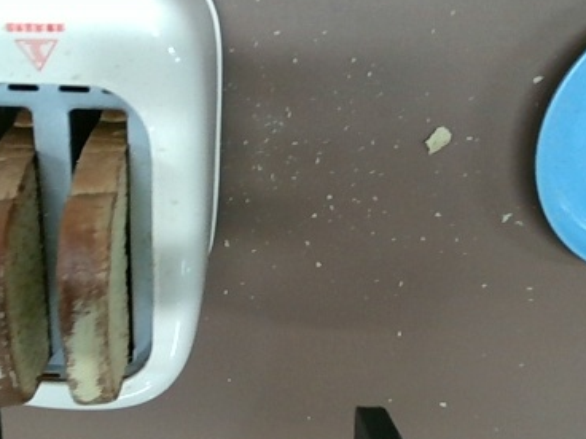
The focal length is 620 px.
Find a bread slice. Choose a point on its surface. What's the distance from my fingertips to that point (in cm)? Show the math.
Where the fingertips would meet: at (180, 423), depth ≈ 16.4 cm
Bread slice: at (94, 218), depth ≈ 22.6 cm
Ahead = object depth - fingertip depth = 22.6 - 16.4 = 6.2 cm
Right of the fingertips ≈ -3.5 cm
Down from the fingertips ≈ -5.2 cm
Distance = √(ahead² + right² + down²) = √(6.2² + (-3.5)² + (-5.2)²) = 8.8 cm
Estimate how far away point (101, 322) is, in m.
0.228
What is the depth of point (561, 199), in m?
0.432
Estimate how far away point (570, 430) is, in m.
0.510
